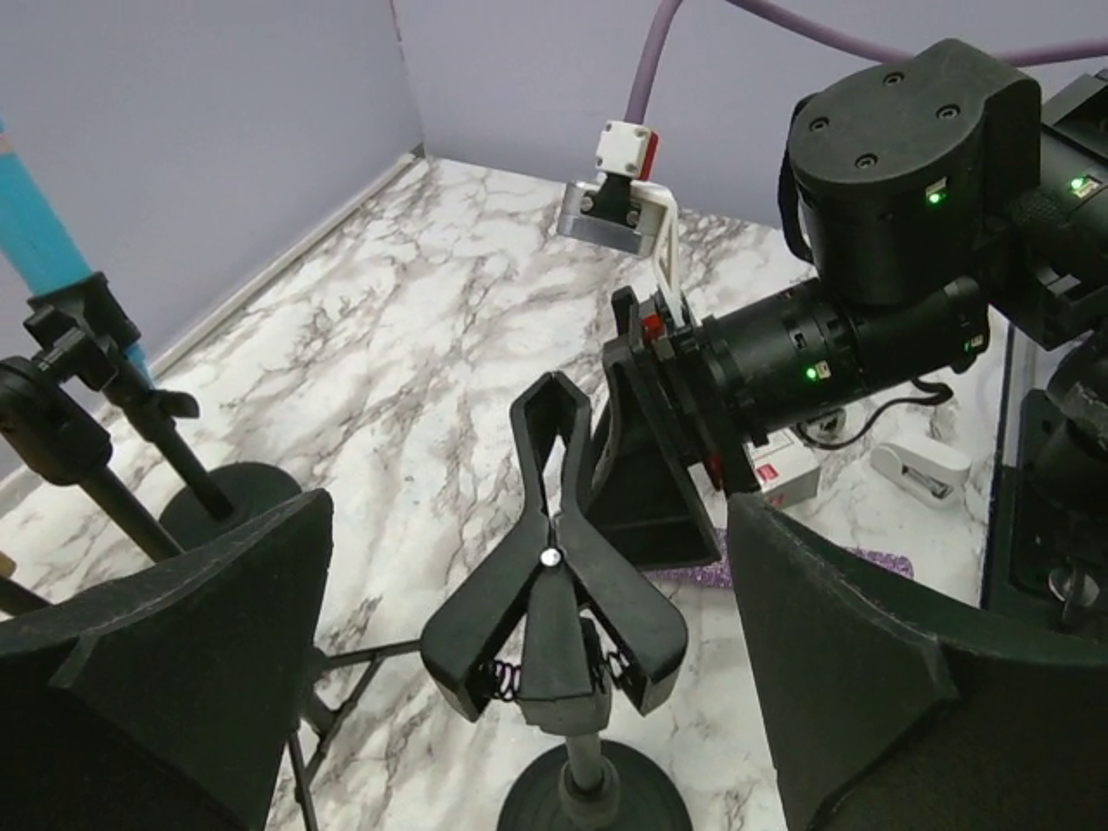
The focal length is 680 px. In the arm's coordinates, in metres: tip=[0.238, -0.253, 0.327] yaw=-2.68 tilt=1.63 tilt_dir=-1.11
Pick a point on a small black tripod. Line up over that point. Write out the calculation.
Small black tripod: at (551, 570)
Spot straight below the gripper: (529, 509)
Offset right in the image ~ 0.005 m
Offset up in the image ~ -0.017 m
Image right, in the arm's axes = (cos(yaw), sin(yaw)) = (cos(-2.68), sin(-2.68)) = (-0.895, -0.445)
Image up, in the arm's axes = (-sin(yaw), cos(yaw)) = (0.445, -0.895)
Move = offset right * image right + offset up * image up = 0.005 * (-0.895, -0.445) + (-0.017) * (0.445, -0.895) = (-0.012, 0.013) m
Target = tip + move = (0.238, -0.253) + (-0.012, 0.013) = (0.226, -0.240) m
Distance to move = sqrt((-0.012)**2 + 0.013**2) = 0.018 m
Lined up before moving (within 0.02 m)? 0.018 < 0.02, so yes
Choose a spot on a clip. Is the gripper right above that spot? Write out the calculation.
Clip: at (921, 466)
Spot straight below the gripper: (529, 509)
Offset right in the image ~ 0.255 m
Offset up in the image ~ 0.229 m
Image right, in the arm's axes = (cos(yaw), sin(yaw)) = (cos(-2.68), sin(-2.68)) = (-0.895, -0.445)
Image up, in the arm's axes = (-sin(yaw), cos(yaw)) = (0.445, -0.895)
Move = offset right * image right + offset up * image up = 0.255 * (-0.895, -0.445) + 0.229 * (0.445, -0.895) = (-0.126, -0.318) m
Target = tip + move = (0.238, -0.253) + (-0.126, -0.318) = (0.112, -0.571) m
Distance to move = sqrt((-0.126)**2 + (-0.318)**2) = 0.342 m
Lined up (within 0.02 m)? 0.342 >= 0.02, so no
